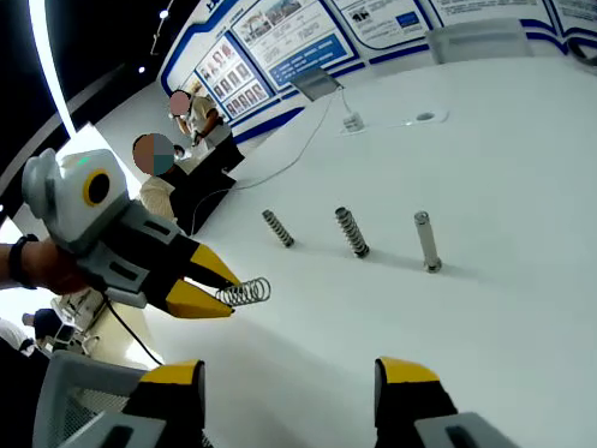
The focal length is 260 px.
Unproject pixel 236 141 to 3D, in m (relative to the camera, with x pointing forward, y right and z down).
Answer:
(3.950, -1.021, -1.388)

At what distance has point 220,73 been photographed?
9.612 ft

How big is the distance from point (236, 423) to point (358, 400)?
114 millimetres

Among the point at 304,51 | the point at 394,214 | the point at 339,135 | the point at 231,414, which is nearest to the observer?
the point at 231,414

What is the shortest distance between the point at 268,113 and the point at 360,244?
3.240 metres

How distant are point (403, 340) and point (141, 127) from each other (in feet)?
16.268

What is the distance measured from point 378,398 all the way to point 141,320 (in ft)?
9.224

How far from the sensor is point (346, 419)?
13.5 centimetres

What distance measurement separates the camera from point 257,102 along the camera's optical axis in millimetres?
3029

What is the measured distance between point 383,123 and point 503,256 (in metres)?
0.418

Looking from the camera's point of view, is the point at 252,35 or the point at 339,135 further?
the point at 252,35

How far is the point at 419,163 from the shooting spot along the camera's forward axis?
0.319 metres

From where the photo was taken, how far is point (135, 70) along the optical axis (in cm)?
306.8

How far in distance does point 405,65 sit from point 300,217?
6.842 ft

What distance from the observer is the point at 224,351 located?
9.75 inches

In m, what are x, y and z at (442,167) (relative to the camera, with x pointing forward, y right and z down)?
(0.287, 0.188, -0.077)

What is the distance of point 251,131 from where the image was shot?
3.550 metres

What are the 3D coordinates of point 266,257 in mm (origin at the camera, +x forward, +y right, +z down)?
(345, -45, 46)

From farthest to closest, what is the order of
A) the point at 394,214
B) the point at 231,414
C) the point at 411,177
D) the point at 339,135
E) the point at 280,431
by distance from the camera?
the point at 339,135 > the point at 411,177 > the point at 394,214 > the point at 231,414 > the point at 280,431

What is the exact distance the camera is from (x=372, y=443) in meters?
0.112

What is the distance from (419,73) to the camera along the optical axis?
0.714 metres

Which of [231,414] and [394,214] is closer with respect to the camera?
[231,414]
